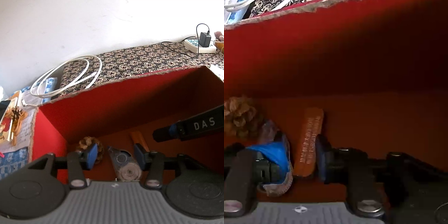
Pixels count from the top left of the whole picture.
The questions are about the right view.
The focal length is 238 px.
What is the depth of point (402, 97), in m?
0.20
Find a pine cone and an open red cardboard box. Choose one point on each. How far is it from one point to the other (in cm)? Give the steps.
Pine cone: at (238, 117), depth ≈ 24.7 cm
Open red cardboard box: at (365, 47), depth ≈ 15.0 cm
Offset across the image ≈ 12.6 cm
Depth offset = 24.7 - 15.0 = 9.7 cm
Total distance = √(offset across the image² + depth offset²) = √(12.6² + 9.7²) = 15.9 cm
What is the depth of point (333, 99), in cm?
23.4
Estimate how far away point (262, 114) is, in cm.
26.7
